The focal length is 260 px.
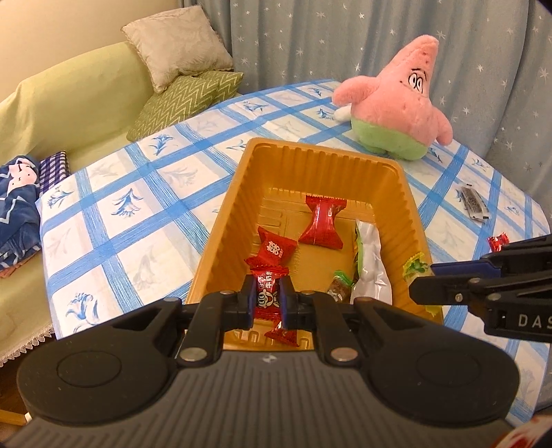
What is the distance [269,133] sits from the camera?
0.462 m

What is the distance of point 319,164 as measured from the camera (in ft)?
1.092

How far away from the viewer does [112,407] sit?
0.035 metres

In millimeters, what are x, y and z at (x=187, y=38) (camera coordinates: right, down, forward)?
(-372, -819, 916)

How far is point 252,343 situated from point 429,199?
1.140ft

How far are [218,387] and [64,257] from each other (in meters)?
0.341

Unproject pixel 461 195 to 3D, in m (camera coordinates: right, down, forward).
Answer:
(0.357, -0.041, 0.377)

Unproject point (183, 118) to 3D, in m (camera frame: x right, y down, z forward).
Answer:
(-0.317, -0.369, 0.867)

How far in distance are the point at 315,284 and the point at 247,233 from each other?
9.3 cm

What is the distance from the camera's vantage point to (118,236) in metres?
0.293

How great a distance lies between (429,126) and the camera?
0.355 m

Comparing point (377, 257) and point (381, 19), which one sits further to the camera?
point (381, 19)

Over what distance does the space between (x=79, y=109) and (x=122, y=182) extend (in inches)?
34.07

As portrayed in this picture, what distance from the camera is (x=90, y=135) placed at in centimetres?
92.7

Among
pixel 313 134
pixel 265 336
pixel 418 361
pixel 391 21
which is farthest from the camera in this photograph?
pixel 391 21

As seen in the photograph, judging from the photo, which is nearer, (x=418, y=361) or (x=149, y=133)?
(x=418, y=361)

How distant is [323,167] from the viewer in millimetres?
335

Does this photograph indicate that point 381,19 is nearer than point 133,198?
No

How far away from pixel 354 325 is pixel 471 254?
0.337m

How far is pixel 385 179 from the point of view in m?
0.325

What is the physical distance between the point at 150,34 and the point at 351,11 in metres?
0.834

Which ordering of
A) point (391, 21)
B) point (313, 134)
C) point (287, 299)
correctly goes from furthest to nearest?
1. point (391, 21)
2. point (313, 134)
3. point (287, 299)

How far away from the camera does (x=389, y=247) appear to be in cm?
28.1
